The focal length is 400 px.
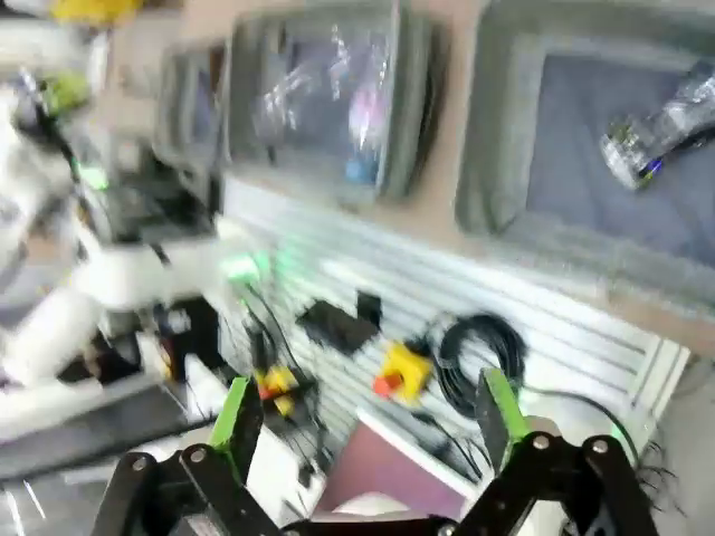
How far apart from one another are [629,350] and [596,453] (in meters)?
0.457

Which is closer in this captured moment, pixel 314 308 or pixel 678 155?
pixel 678 155

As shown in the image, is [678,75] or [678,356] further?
[678,356]

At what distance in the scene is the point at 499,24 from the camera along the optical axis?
1.000 feet

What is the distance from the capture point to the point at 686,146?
25.7 cm

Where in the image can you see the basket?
[504,190]

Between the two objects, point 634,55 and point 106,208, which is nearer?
point 634,55

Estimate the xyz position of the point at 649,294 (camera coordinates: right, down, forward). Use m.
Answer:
(0.222, 0.014, 0.254)

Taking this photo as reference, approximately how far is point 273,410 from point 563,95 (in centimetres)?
85.3

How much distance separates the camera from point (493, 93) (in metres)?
0.348

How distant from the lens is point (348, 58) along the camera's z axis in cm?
48.9

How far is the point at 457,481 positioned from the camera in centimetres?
59.7

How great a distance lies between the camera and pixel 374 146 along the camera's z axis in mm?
436

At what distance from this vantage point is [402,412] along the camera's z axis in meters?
0.719

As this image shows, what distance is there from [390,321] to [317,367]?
0.805 feet

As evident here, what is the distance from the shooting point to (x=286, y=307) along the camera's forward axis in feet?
2.982

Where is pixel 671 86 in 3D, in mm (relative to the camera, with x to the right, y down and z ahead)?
(277, -167, 252)

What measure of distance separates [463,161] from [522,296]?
0.277m
